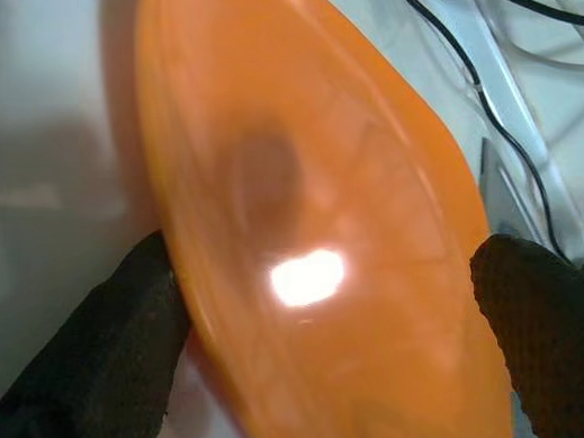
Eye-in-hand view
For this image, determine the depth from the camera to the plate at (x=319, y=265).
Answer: Somewhere near 6.1 inches.
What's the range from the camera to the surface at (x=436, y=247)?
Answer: I'd say 8.9 inches.
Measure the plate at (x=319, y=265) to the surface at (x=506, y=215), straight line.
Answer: I'd say 12.6 inches.
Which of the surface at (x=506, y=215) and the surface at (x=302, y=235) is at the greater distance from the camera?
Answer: Farther: the surface at (x=506, y=215)
